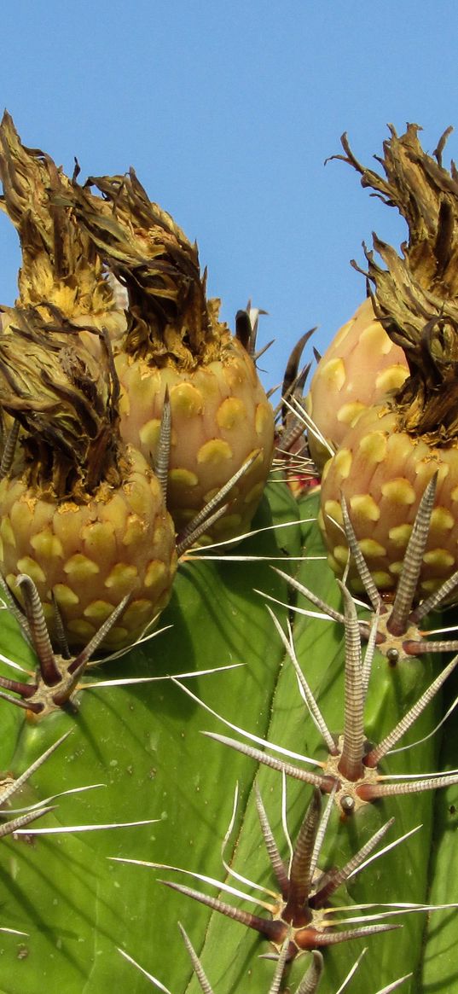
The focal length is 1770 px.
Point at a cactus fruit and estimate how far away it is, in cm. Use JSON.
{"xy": [179, 357], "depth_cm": 29.3}
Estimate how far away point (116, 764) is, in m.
0.275
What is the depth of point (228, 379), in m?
0.295
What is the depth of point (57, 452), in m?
0.265
